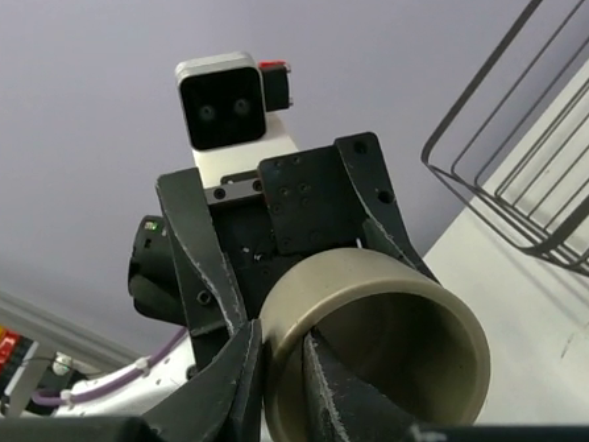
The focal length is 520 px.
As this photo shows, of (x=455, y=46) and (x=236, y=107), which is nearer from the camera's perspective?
(x=236, y=107)

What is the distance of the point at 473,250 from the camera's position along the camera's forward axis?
1.931 feet

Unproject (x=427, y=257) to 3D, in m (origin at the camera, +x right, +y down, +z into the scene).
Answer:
(0.169, 0.048, 0.662)

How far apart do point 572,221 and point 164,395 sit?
1.030 feet

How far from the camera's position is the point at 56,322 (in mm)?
701

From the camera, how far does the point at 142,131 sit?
61.9cm

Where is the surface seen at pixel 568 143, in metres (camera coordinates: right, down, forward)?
(0.284, -0.080, 0.547)

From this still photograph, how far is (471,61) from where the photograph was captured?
62.0 cm

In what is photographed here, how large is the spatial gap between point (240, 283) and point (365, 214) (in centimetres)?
6.4

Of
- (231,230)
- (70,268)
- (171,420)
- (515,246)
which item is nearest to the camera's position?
(171,420)

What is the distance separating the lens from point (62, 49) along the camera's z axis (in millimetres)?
579

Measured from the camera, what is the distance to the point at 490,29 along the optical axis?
1.994 ft

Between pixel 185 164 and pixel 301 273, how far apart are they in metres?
0.508

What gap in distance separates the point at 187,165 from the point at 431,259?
0.324 meters

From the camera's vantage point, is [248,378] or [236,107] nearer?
[248,378]

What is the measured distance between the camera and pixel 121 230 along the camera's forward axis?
2.182 feet

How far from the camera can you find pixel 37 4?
0.560 meters

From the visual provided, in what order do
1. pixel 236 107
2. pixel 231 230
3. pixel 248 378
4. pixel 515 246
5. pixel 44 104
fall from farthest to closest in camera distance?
1. pixel 44 104
2. pixel 515 246
3. pixel 236 107
4. pixel 231 230
5. pixel 248 378

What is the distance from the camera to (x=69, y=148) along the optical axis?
620 mm

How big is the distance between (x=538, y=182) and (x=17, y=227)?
2.035ft

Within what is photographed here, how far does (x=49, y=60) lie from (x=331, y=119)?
0.325m

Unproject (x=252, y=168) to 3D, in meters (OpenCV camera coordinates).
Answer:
(-0.021, -0.026, 0.263)

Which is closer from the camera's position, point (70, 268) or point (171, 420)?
point (171, 420)
